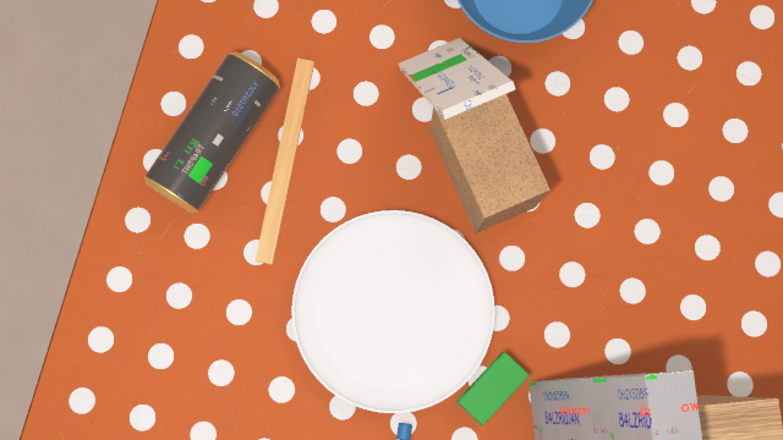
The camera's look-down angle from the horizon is 82 degrees.
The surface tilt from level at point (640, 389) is 77 degrees.
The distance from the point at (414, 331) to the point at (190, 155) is 0.238 m.
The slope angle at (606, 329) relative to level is 0 degrees.
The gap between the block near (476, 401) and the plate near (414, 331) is 0.005 m.
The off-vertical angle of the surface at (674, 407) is 78 degrees.
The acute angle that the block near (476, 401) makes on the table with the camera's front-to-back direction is 43 degrees.
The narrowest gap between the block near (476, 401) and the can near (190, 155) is 0.268 m.
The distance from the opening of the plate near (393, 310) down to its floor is 0.012 m.
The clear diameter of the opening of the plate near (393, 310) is 0.166 m.
